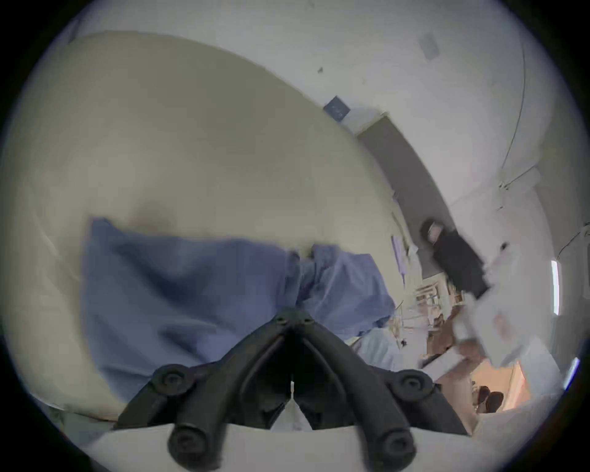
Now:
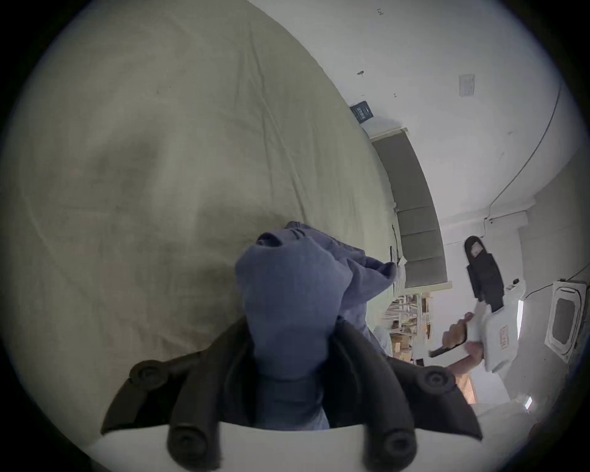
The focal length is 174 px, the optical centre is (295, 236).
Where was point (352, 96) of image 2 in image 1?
[323, 95]
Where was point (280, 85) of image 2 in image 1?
[192, 107]
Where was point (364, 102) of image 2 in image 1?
[336, 98]
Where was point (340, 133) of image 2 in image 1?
[286, 129]
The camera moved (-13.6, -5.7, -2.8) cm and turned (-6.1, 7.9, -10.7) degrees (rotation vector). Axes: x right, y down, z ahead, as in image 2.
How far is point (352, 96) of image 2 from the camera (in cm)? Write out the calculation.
In image 1: (323, 95)
Lens distortion: too large to triangulate
Estimated depth ≈ 85.3 cm
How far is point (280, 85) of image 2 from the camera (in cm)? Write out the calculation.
In image 1: (192, 107)
Lens distortion: too large to triangulate
Estimated depth ≈ 19.0 cm
